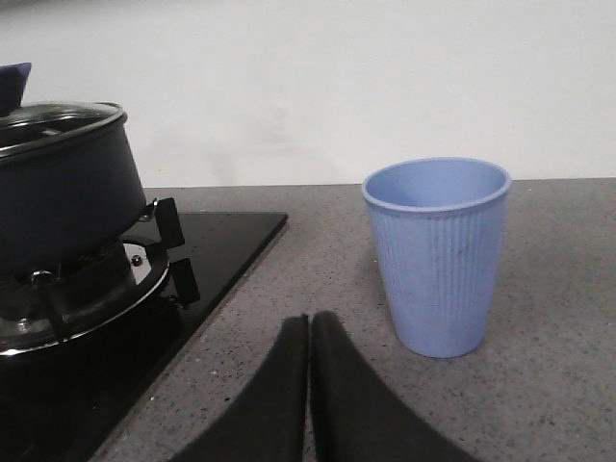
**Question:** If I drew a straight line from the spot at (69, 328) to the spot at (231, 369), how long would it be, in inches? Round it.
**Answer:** 5 inches or so.

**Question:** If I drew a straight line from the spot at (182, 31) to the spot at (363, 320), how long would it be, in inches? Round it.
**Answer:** 17 inches or so.

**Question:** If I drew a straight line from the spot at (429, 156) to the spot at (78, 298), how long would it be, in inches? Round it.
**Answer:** 16 inches or so.

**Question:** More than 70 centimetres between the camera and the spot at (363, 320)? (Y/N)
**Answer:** N.

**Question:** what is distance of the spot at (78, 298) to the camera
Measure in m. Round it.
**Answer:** About 0.37 metres.

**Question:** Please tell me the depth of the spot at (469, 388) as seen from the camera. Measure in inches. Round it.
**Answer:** Approximately 10 inches.

